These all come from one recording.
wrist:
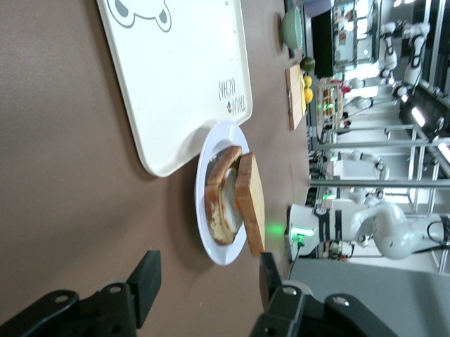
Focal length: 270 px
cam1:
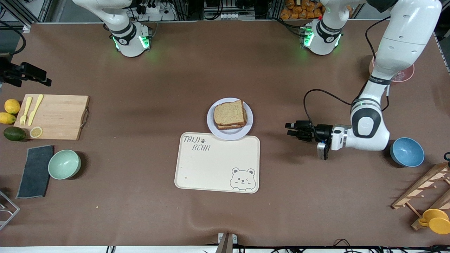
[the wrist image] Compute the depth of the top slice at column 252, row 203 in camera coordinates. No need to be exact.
That's 36 centimetres.

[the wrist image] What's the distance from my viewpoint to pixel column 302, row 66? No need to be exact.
That's 123 centimetres.

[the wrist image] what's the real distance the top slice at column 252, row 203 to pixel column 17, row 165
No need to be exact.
About 25 centimetres.

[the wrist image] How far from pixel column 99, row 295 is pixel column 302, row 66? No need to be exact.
About 129 centimetres apart.

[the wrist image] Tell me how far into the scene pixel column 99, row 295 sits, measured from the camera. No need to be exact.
Pixel column 99, row 295 sits about 11 centimetres away.

